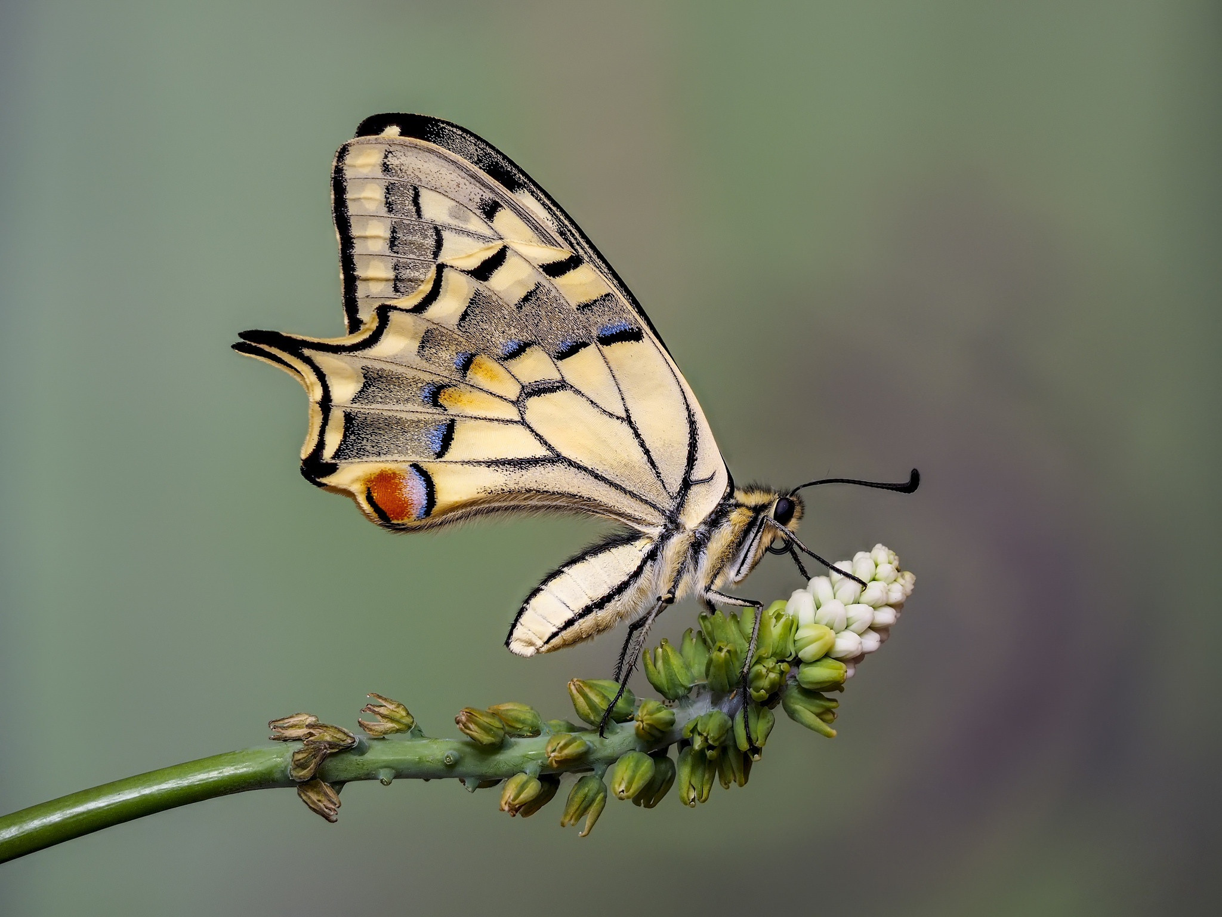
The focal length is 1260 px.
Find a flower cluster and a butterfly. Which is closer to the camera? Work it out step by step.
Flower cluster: at (637, 730), depth ≈ 8.2 cm
Butterfly: at (517, 388), depth ≈ 10.3 cm
Depths: 8.2 < 10.3
Closer to the camera: flower cluster
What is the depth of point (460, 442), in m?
0.102
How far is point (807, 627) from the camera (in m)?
0.087
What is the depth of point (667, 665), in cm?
8.7
